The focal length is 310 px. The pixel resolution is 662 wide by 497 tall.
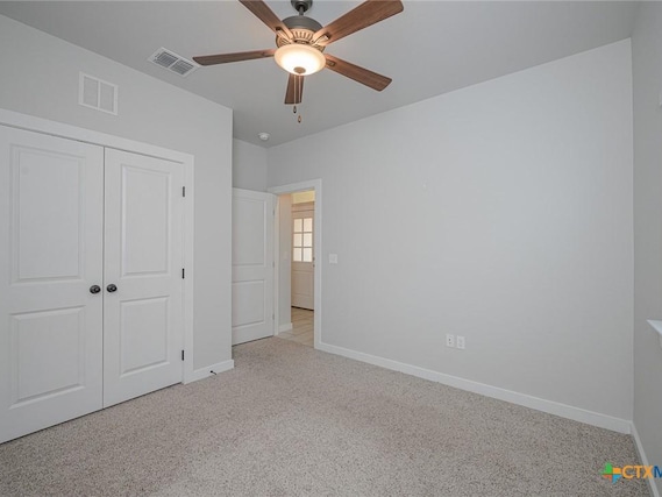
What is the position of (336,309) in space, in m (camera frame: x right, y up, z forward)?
(0.07, -0.73, 3.81)

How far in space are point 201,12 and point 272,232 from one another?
2.89 meters

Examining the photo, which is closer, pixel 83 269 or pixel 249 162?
pixel 83 269

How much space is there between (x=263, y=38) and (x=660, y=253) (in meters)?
2.70

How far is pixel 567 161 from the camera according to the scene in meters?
2.38

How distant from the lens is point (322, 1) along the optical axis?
1.84m

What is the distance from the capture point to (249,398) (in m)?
2.63

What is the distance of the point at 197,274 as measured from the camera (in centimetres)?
306

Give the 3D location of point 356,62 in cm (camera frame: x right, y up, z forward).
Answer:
(20, 146, 246)

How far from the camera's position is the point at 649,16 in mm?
1727

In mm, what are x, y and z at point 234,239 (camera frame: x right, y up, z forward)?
(-1282, 121, 4143)

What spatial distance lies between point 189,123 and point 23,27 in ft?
3.86

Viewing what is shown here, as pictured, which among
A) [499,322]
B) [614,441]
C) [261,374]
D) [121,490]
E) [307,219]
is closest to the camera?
[121,490]

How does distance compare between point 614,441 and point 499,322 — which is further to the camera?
point 499,322

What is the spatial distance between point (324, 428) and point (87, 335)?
190 centimetres

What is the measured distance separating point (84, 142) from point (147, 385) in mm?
2034

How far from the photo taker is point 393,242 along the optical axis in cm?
332

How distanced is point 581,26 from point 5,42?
3.71 m

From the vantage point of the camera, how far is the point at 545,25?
204 cm

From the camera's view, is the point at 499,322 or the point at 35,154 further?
the point at 499,322

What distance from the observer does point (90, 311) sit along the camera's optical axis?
2388 millimetres

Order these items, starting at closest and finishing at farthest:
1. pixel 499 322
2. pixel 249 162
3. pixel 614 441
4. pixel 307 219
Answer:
pixel 614 441 < pixel 499 322 < pixel 249 162 < pixel 307 219

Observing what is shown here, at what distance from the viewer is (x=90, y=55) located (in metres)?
2.35
